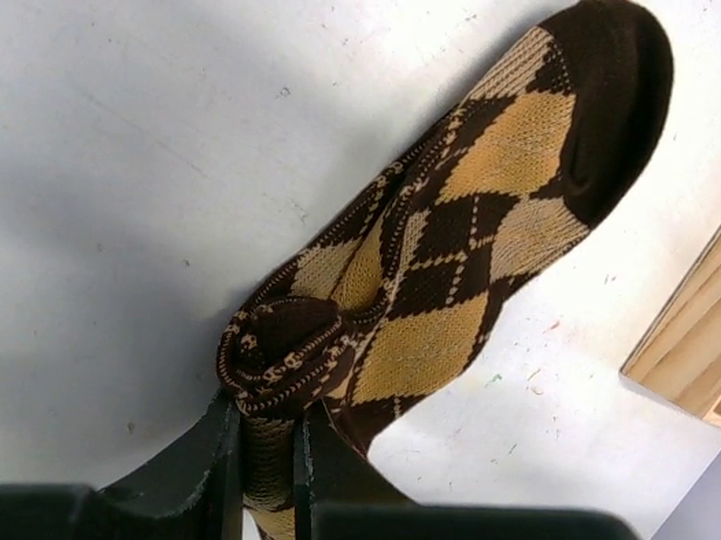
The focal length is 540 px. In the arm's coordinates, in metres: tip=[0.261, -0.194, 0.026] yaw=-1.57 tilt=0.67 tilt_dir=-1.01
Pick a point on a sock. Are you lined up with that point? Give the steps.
Sock: pixel (384, 309)
Where the gripper would land, going straight down: (242, 361)
Gap right in the image ≈ 0.040 m
Gap up in the image ≈ 0.015 m
Image right, in the arm's axes = (cos(yaw), sin(yaw)) = (cos(-1.57), sin(-1.57)) = (0.001, -1.000)
Image up, in the arm's axes = (-sin(yaw), cos(yaw)) = (1.000, 0.001)
Move = gap right × image right + gap up × image up = 0.040 × (0.001, -1.000) + 0.015 × (1.000, 0.001) = (0.015, -0.040) m
New position = tip + move = (0.261, -0.194) + (0.015, -0.040) = (0.276, -0.234) m
Distance to move = √(0.015² + (-0.040)²) = 0.043 m
Lined up (within 0.02 m)? 0.043 ≥ 0.02, so no
